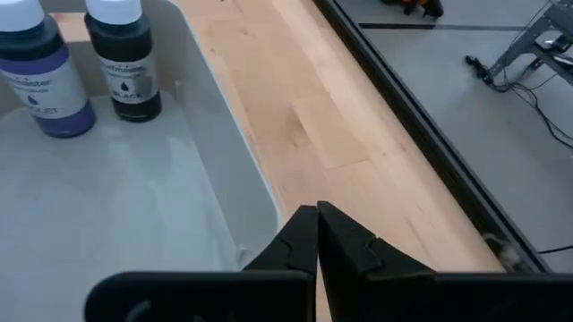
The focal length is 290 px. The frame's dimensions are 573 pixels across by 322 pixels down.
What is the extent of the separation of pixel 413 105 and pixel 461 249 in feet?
0.49

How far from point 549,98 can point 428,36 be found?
101.0 cm

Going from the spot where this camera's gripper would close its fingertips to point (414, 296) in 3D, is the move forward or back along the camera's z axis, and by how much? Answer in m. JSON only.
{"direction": "back", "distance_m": 0.070}

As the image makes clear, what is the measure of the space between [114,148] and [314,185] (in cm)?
15.4

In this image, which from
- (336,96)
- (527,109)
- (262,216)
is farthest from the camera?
(527,109)

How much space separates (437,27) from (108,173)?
9.277ft

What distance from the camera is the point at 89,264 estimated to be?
167 mm

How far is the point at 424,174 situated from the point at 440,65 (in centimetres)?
214.5

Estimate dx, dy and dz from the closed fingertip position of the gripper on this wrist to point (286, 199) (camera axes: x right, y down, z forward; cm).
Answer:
(-1.1, 1.0, 11.5)

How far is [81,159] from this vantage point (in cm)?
19.9

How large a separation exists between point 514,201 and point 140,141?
5.986ft

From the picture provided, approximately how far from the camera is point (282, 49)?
329mm

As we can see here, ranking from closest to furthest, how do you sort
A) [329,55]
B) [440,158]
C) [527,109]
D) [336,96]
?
1. [440,158]
2. [336,96]
3. [329,55]
4. [527,109]

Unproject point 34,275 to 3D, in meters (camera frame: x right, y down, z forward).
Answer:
(-0.139, 0.061, 0.157)

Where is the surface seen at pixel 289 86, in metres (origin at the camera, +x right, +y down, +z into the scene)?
(0.002, -0.079, 0.297)

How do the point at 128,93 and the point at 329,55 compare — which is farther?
the point at 329,55

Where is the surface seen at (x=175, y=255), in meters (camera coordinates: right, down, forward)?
(-0.071, 0.058, 0.181)

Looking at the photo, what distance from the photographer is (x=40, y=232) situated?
170 millimetres

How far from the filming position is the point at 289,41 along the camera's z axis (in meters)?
0.34

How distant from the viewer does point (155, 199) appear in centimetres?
19.7

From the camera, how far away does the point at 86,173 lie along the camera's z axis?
195 mm

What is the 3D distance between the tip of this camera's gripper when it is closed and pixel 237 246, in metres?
0.10

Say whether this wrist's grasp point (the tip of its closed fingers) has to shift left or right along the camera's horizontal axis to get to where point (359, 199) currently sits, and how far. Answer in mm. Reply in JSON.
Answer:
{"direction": "right", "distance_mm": 49}

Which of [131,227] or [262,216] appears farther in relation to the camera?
[131,227]

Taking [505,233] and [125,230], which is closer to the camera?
[125,230]

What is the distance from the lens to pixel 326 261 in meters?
0.09

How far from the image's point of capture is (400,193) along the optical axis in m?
0.26
